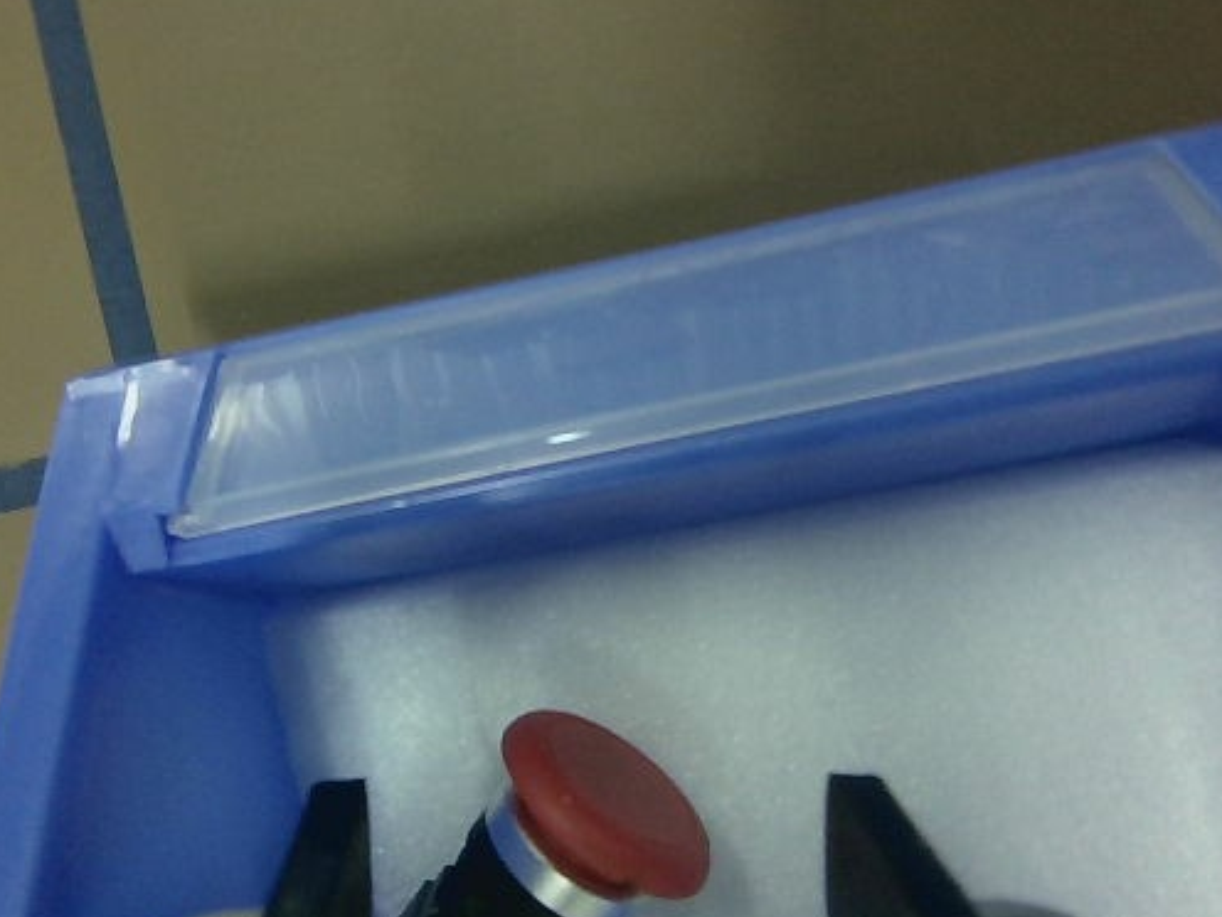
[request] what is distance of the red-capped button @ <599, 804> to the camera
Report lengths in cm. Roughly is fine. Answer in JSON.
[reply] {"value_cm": 18}
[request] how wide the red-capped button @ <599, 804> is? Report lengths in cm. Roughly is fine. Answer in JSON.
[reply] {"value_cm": 4}
